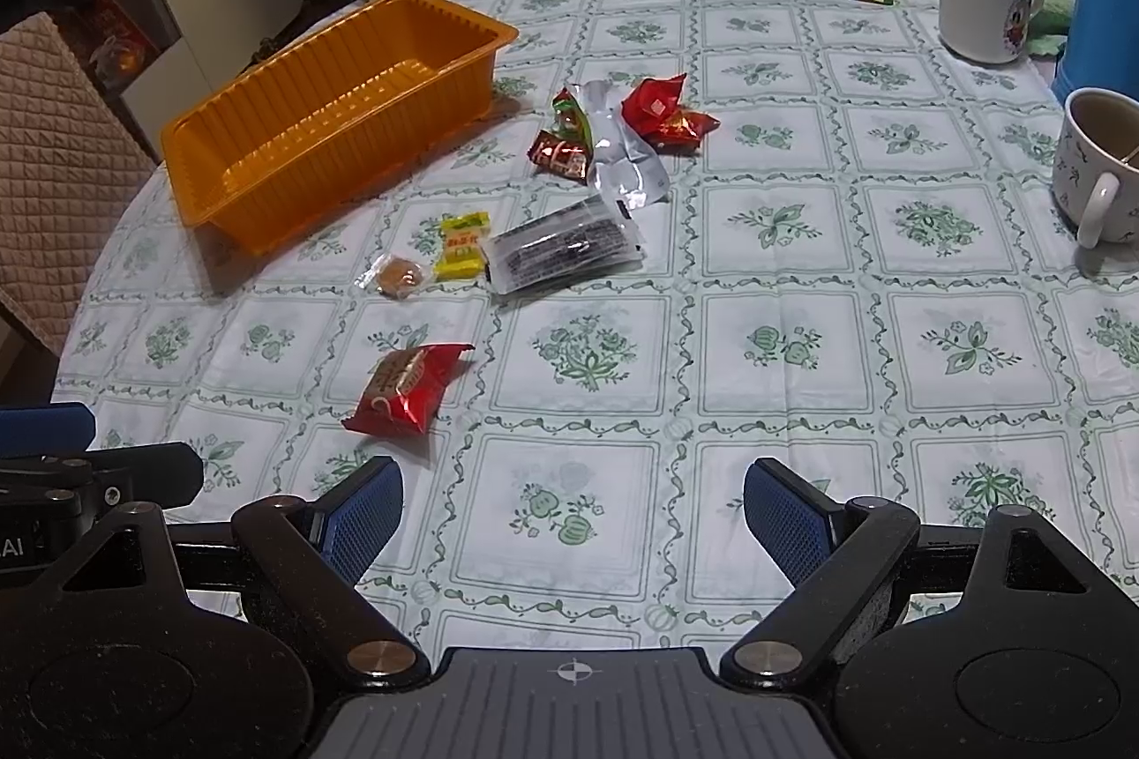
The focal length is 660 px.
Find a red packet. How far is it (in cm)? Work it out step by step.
Pixel: (404, 389)
Endpoints: (375, 369), (440, 404)
Size in pixels = sqrt((440 - 375)**2 + (404 - 369)**2) = 74 px
Real size ~ 3.6 cm
Depth = focal length * real size / size in pixels = 660 * 3.6 / 74 = 32.1 cm
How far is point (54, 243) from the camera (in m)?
0.86
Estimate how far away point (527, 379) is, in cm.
33.0
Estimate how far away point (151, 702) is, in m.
0.04
